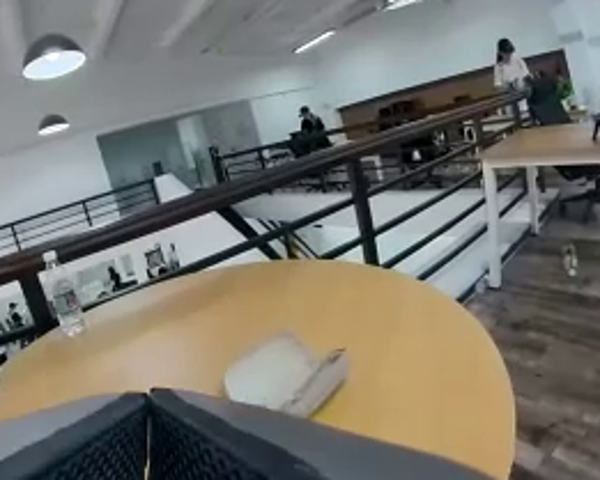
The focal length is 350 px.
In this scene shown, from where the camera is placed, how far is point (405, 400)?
47.1 cm

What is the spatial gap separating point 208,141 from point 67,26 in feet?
12.29

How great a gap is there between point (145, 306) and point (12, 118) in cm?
636.9

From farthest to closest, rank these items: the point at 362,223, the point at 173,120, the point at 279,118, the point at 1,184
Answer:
the point at 279,118 > the point at 173,120 > the point at 1,184 > the point at 362,223

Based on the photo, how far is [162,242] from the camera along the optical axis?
20.061ft

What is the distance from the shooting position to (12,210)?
4909mm

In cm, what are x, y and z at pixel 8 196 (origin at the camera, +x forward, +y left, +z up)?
(481.1, 524.6, 79.2)

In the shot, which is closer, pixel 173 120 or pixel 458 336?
pixel 458 336

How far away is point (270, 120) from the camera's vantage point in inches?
313.14

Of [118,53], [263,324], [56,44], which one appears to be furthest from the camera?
[118,53]

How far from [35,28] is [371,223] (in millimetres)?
5335

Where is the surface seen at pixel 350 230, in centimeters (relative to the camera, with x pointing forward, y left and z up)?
(483.4, -66.5, 11.8)

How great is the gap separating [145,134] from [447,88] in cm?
591.5

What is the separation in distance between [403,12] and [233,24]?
3.37 metres

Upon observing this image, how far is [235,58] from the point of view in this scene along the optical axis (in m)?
7.21

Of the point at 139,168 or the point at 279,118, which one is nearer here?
the point at 139,168

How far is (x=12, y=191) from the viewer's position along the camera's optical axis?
484.9cm

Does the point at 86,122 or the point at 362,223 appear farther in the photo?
the point at 86,122

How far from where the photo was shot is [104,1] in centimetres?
386.1

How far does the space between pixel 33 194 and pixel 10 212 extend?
0.58m

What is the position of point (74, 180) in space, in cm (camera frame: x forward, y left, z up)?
(559.5, 420.0, 115.7)

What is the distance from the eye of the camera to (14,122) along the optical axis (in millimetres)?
4605

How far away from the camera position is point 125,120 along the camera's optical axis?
19.612 feet
